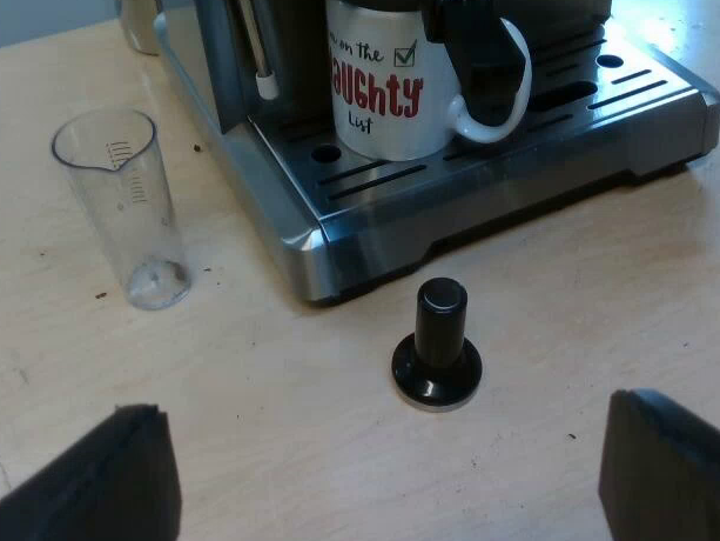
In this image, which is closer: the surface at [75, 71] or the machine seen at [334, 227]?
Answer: machine seen at [334, 227]
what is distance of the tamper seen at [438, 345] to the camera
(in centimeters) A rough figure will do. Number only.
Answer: 36
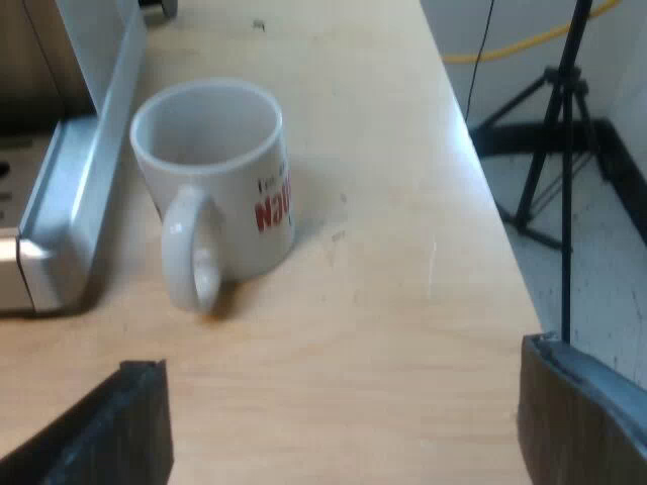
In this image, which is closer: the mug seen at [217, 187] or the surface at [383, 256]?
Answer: mug seen at [217, 187]
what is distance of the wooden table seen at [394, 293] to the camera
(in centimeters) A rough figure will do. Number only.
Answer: 38
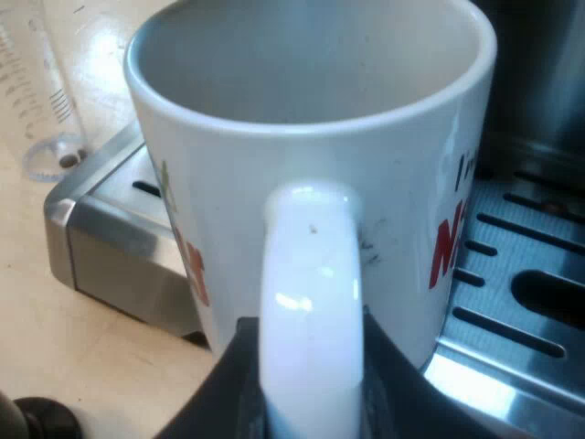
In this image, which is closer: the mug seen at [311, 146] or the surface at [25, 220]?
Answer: mug seen at [311, 146]
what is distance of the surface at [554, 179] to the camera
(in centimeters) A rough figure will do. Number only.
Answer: 23
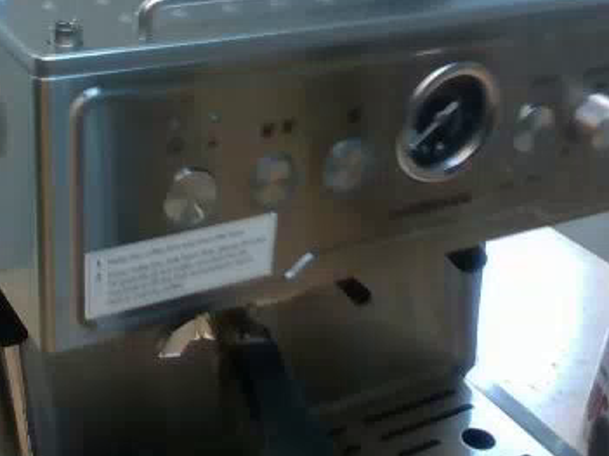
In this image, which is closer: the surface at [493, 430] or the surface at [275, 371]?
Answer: surface at [275, 371]
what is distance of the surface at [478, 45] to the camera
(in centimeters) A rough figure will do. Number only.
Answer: 36
